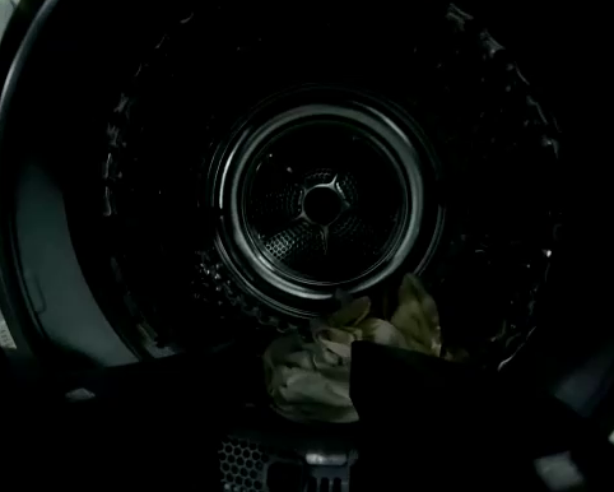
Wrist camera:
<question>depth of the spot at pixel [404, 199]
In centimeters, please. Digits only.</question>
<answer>44.1</answer>
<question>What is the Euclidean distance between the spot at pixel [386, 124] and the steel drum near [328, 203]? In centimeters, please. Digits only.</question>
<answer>24.8</answer>
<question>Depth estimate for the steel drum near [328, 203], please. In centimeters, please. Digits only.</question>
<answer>48.1</answer>
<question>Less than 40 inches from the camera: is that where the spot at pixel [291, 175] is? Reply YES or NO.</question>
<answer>YES</answer>
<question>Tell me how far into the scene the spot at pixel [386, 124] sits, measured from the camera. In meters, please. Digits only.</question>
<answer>0.414</answer>
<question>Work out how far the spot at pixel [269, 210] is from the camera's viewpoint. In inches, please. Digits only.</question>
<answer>19.4</answer>
